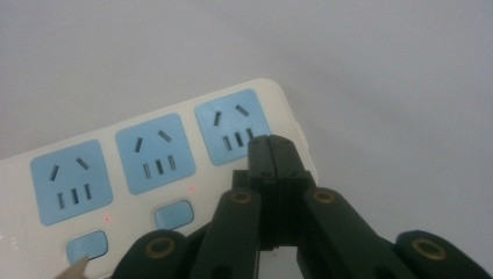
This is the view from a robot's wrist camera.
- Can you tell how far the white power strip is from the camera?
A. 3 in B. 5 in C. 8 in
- B
